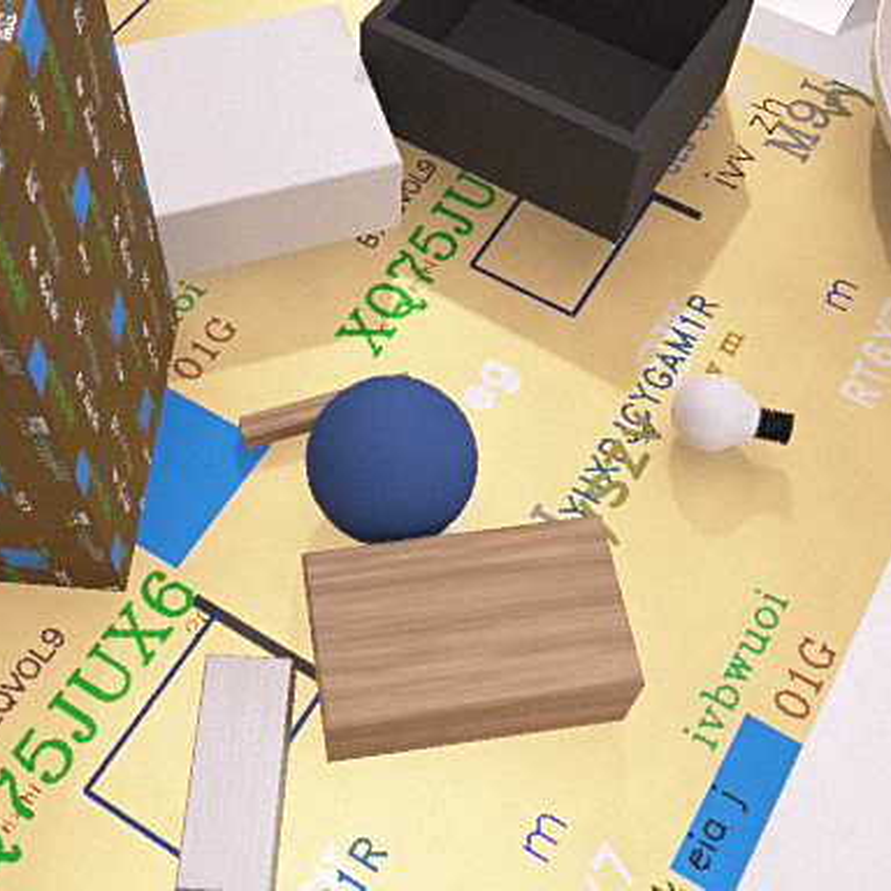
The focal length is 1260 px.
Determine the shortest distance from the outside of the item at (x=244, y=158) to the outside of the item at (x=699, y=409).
12.7cm
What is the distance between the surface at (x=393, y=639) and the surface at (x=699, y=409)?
13.8cm
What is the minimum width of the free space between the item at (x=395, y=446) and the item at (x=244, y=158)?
8.5cm
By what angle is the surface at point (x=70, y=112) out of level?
90°
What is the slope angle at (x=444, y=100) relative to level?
90°
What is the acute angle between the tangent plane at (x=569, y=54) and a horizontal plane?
0°
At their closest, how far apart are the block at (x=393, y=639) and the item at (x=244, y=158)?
14.1cm
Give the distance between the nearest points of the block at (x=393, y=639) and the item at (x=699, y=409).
5.5cm
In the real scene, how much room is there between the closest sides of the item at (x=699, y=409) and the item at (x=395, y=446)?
7.4cm
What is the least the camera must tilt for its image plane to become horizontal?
29°
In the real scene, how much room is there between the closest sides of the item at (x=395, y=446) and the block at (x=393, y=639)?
0.4cm
